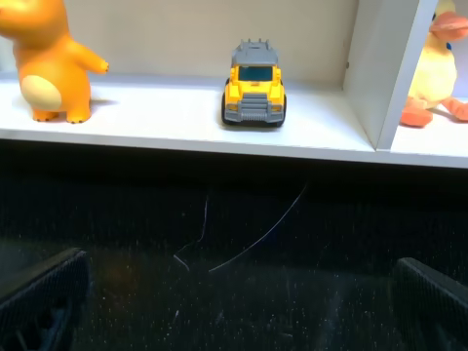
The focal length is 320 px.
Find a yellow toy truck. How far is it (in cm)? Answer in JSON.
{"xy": [254, 97], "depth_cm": 28.9}
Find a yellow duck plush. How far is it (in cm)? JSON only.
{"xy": [435, 78], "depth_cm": 32.1}
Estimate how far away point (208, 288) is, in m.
0.27
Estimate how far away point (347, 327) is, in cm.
24.0
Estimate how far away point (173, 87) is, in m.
0.42
